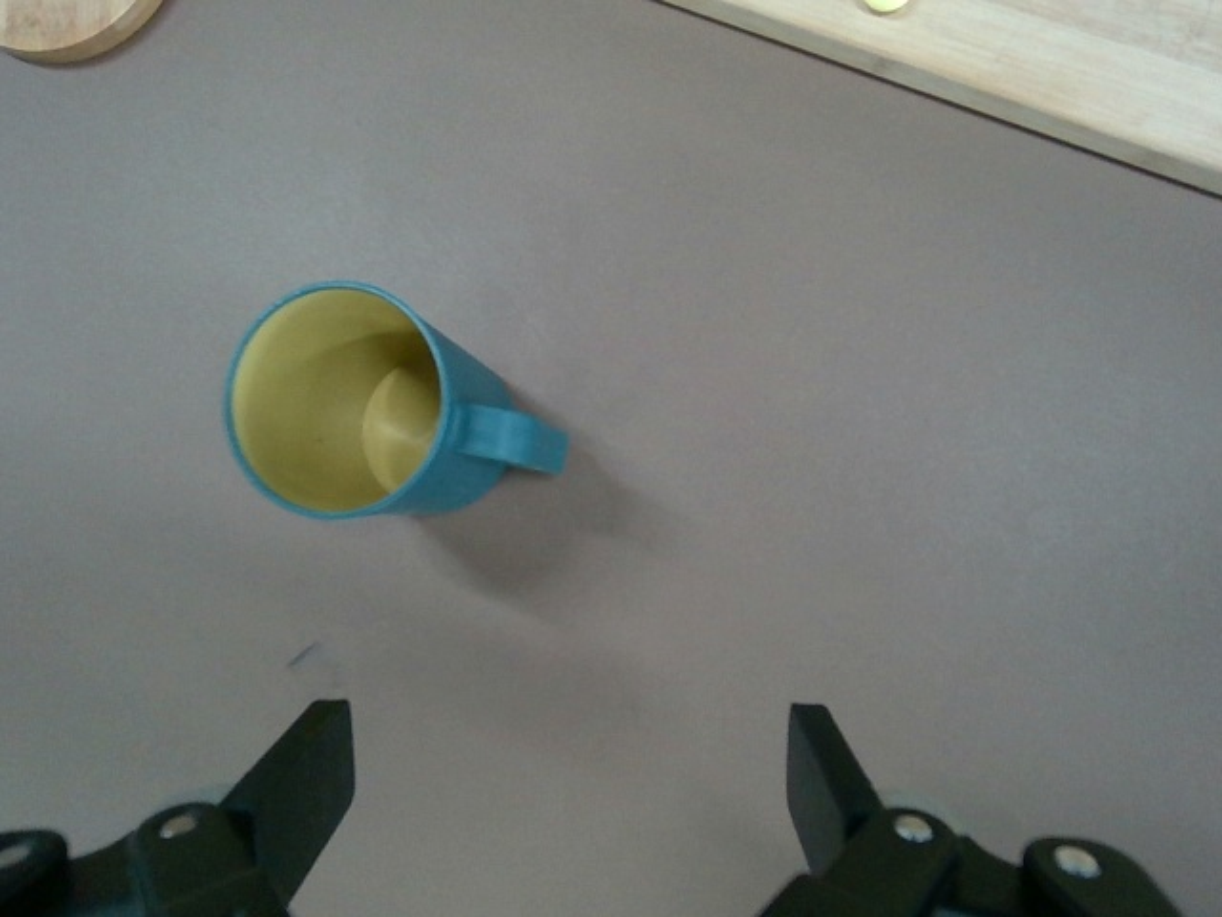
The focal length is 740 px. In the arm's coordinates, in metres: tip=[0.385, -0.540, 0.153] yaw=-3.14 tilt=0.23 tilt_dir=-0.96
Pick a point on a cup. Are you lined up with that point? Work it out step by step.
Cup: at (358, 411)
Going straight down, the gripper lands at: (644, 643)
Gap right in the picture ≈ -0.129 m
Gap up in the picture ≈ 0.106 m
Picture right, in the arm's axes = (cos(yaw), sin(yaw)) = (cos(-3.14), sin(-3.14)) = (-1.000, -0.002)
Picture up, in the arm's axes = (-sin(yaw), cos(yaw)) = (0.002, -1.000)
Move = gap right × picture right + gap up × picture up = -0.129 × (-1.000, -0.002) + 0.106 × (0.002, -1.000) = (0.129, -0.106) m
Target = tip + move = (0.385, -0.540) + (0.129, -0.106) = (0.514, -0.646) m
Distance to move = √(0.129² + (-0.106)²) = 0.167 m
Lined up (within 0.02 m)? 0.167 ≥ 0.02, so no
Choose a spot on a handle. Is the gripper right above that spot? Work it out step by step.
Handle: at (499, 434)
Going straight down, the gripper lands at: (644, 643)
Gap right in the picture ≈ -0.040 m
Gap up in the picture ≈ 0.082 m
Picture right, in the arm's axes = (cos(yaw), sin(yaw)) = (cos(-3.14), sin(-3.14)) = (-1.000, -0.002)
Picture up, in the arm's axes = (-sin(yaw), cos(yaw)) = (0.002, -1.000)
Move = gap right × picture right + gap up × picture up = -0.040 × (-1.000, -0.002) + 0.082 × (0.002, -1.000) = (0.040, -0.082) m
Target = tip + move = (0.385, -0.540) + (0.040, -0.082) = (0.425, -0.622) m
Distance to move = √(0.040² + (-0.082)²) = 0.091 m
Lined up (within 0.02 m)? 0.091 ≥ 0.02, so no
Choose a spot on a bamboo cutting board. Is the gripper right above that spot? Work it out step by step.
Bamboo cutting board: at (1117, 77)
Going straight down, the gripper lands at: (644, 643)
Gap right in the picture ≈ 0.202 m
Gap up in the picture ≈ 0.230 m
Picture right, in the arm's axes = (cos(yaw), sin(yaw)) = (cos(-3.14), sin(-3.14)) = (-1.000, -0.002)
Picture up, in the arm's axes = (-sin(yaw), cos(yaw)) = (0.002, -1.000)
Move = gap right × picture right + gap up × picture up = 0.202 × (-1.000, -0.002) + 0.230 × (0.002, -1.000) = (-0.202, -0.230) m
Target = tip + move = (0.385, -0.540) + (-0.202, -0.230) = (0.183, -0.770) m
Distance to move = √((-0.202)² + (-0.230)²) = 0.306 m
Lined up (within 0.02 m)? 0.306 ≥ 0.02, so no
